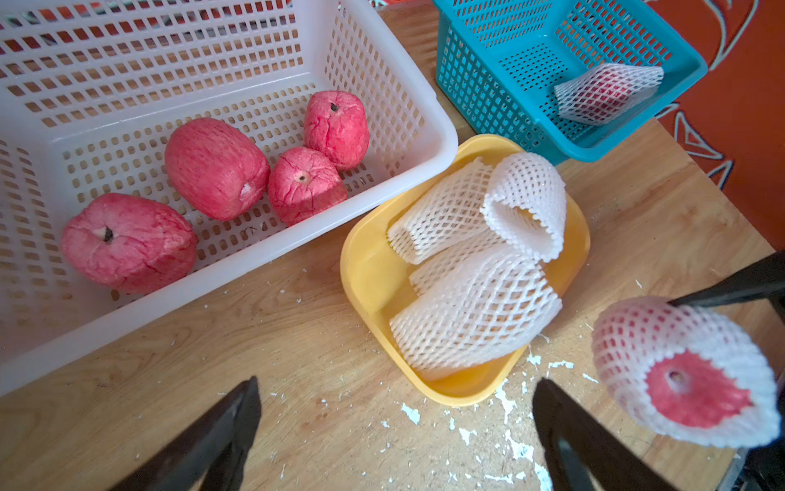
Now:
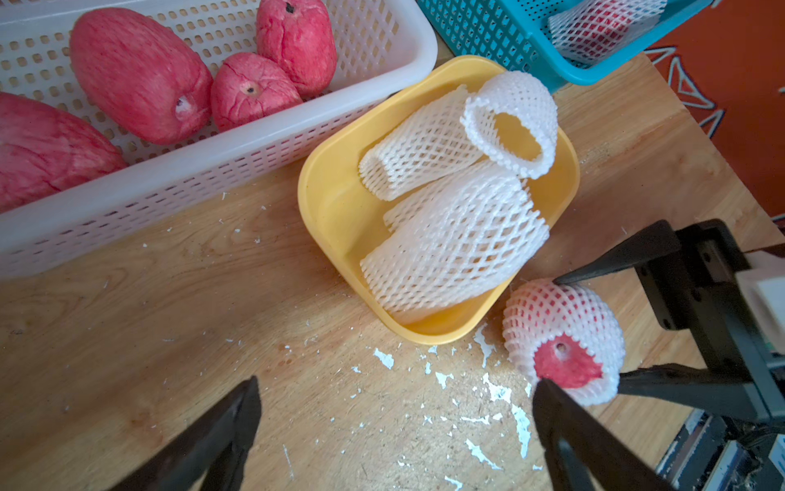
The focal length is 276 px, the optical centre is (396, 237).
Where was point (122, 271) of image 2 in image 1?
[186, 329]
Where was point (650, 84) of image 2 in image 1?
[656, 140]
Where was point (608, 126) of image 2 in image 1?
[616, 182]
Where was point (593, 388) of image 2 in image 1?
hidden
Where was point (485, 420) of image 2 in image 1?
[508, 479]
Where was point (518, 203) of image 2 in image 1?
[532, 280]
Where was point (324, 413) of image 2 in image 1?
[356, 467]
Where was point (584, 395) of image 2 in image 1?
hidden
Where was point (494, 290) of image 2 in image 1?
[512, 355]
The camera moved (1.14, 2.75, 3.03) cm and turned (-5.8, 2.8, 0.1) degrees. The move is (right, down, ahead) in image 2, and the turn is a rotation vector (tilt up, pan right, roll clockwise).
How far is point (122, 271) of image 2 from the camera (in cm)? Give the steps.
Same point in image 1: (186, 329)
Lens distortion: small
With the camera's turn undone = (186, 329) rotated by (5.8, -2.8, -0.1) degrees = (171, 302)
Disparity in x = 171 - 122 = 49 px
Pixels from centre = 171 - 396 = -225 px
Depth = (focal length × move right - pixels from centre × move ahead) / disparity = (276 × 1.14 - (-225) × 3.03) / 49 = (314.64 - (-681.75)) / 49 = 996.39 / 49 = 20.3 cm
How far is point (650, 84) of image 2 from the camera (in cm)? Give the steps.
Same point in image 1: (656, 140)
Lens distortion: small, but non-square pixels can throw off triangulation
Depth ≈ 45.4 cm
